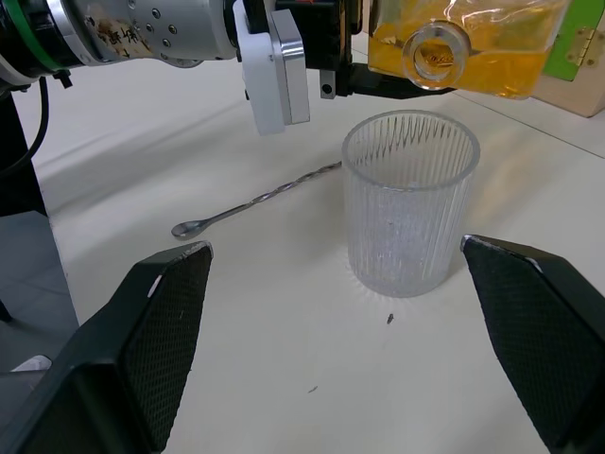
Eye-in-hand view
- Depth of the square bottle at (472,43) from the viewer?
A: 2.1 inches
B: 6.1 inches
C: 3.5 inches
D: 10.4 inches
- B
- Say which is more distant from the camera: the point at (561,304) or the point at (566,49).
A: the point at (566,49)
B: the point at (561,304)
- A
- How far is the point at (543,264) from me, looking through this camera?
A: 1.7 inches
B: 1.0 inches
C: 5.0 inches
D: 2.9 inches
- D
- Could you estimate how far the point at (493,324) is from the camera?
A: 3.5 inches
B: 5.3 inches
- A
- Which is nearer to the camera, would you say: the point at (58,171) or the point at (256,20)?
A: the point at (256,20)
B: the point at (58,171)
- A
- what is distance of the point at (348,435) to the camera
A: 4.7 inches
B: 7.3 inches
C: 3.0 inches
- B
